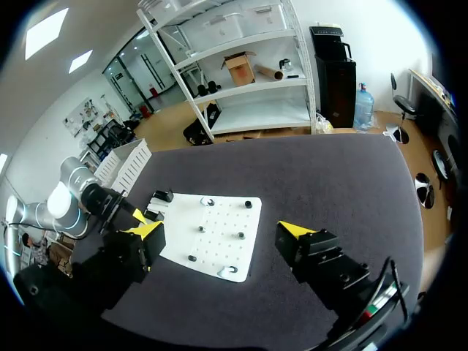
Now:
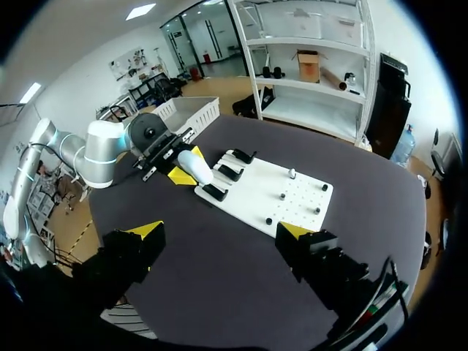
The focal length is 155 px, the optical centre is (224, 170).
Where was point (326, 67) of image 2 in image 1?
[259, 63]
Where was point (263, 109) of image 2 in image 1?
[211, 127]
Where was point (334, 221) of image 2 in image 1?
[270, 237]
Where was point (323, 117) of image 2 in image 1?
[272, 113]
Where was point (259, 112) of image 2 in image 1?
[208, 132]
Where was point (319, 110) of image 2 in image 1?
[266, 107]
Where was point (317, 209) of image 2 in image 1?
[240, 234]
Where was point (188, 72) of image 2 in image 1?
[138, 111]
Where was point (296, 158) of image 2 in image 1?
[217, 179]
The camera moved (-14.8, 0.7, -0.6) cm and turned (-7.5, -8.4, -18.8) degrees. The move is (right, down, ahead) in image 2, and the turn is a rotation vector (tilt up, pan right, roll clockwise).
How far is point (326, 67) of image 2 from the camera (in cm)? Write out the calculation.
In image 1: (259, 63)
Lens distortion: too large to triangulate
Depth by eye ~ 107.1 cm
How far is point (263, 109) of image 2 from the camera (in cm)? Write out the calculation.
In image 1: (211, 127)
Lens distortion: too large to triangulate
Depth by eye ~ 170.5 cm
